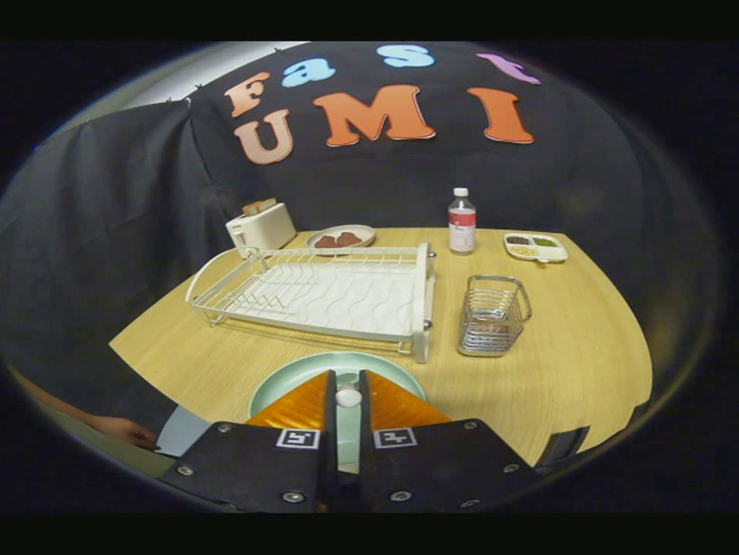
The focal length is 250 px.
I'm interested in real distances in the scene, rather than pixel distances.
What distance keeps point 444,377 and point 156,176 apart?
48.55 inches

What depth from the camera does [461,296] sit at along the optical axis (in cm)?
44.6

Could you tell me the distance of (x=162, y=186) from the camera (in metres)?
0.73

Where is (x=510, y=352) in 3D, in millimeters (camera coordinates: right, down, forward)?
(208, 120, 310)

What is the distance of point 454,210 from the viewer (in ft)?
1.65

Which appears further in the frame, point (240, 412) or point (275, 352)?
point (275, 352)

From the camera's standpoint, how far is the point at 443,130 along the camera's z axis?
0.56m

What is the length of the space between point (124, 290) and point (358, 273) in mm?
974

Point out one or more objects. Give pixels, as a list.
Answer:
- plate (295, 379)
- spoon (347, 396)

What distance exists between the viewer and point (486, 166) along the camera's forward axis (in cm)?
58.9

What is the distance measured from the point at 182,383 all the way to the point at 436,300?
1.593 feet

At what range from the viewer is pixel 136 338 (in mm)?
429

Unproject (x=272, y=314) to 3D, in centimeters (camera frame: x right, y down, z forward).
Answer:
(-18.8, 8.1, 46.0)

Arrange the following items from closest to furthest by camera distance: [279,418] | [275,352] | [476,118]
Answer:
[279,418] < [275,352] < [476,118]

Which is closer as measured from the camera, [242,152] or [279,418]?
[279,418]

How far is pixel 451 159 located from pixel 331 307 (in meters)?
0.56

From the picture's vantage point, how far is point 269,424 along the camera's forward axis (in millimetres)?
80

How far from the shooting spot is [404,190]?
0.71m
